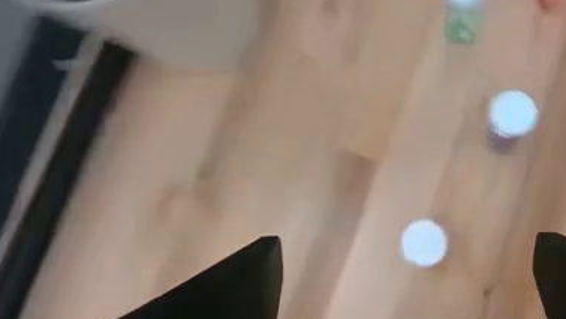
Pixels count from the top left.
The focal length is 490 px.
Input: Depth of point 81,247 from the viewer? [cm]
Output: ~40.7 centimeters.
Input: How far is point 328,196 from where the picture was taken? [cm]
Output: ~35.2 centimeters.
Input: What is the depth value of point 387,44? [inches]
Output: ~14.2 inches.
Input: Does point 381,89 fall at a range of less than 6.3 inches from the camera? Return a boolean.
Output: False
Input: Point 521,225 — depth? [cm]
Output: ~30.5 centimeters.
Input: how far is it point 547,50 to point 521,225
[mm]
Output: ~127 millimeters.
